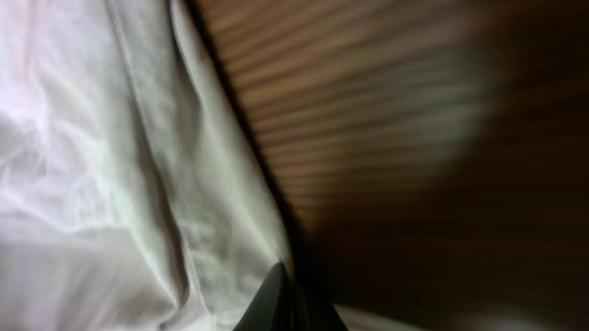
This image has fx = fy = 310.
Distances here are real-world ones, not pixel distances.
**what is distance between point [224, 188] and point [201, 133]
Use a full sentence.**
The vector from point [224, 188] to point [201, 133] has a length of 2.0 cm.

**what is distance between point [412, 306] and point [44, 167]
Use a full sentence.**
The vector from point [412, 306] to point [44, 167] has a length of 19.8 cm.

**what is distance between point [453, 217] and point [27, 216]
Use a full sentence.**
The vector from point [453, 217] to point [27, 216] has a length of 25.4 cm.

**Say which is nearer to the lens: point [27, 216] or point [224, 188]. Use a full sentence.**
In the comparison between point [27, 216] and point [224, 188], the closer to the camera is point [224, 188].

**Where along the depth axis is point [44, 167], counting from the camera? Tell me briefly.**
By my estimate, point [44, 167] is 17.4 cm from the camera.

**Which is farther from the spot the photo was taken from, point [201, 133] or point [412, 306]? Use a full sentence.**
Between point [412, 306] and point [201, 133], the one that lies farther from the camera is point [201, 133].

